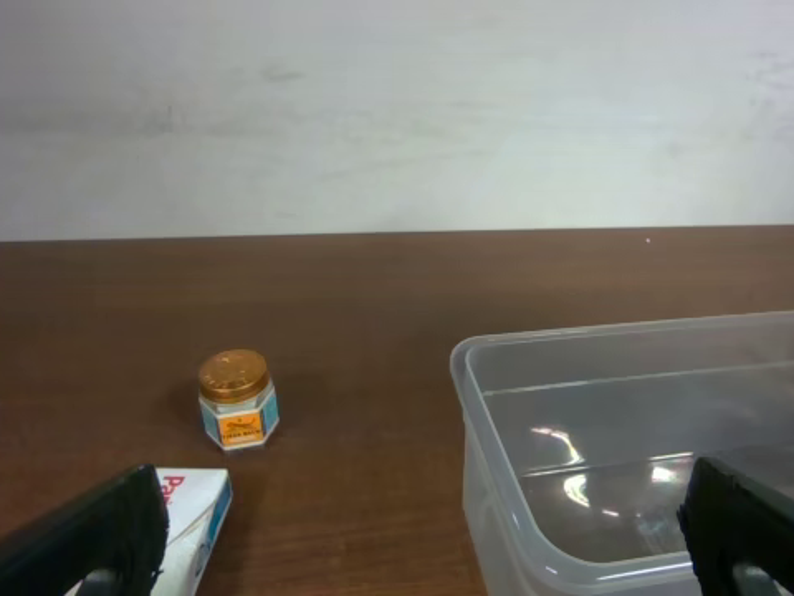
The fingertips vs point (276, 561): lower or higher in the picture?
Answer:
Higher
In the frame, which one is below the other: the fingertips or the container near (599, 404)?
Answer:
The fingertips
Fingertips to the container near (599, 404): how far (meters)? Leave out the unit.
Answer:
0.223
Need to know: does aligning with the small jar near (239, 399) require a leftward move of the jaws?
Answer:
Yes
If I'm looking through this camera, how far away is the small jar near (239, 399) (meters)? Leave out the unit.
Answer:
0.305
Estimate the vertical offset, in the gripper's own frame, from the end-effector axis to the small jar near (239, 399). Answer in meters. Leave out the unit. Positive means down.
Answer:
0.114
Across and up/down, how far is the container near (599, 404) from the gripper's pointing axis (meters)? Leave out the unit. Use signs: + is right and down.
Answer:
(0.093, 0.111)
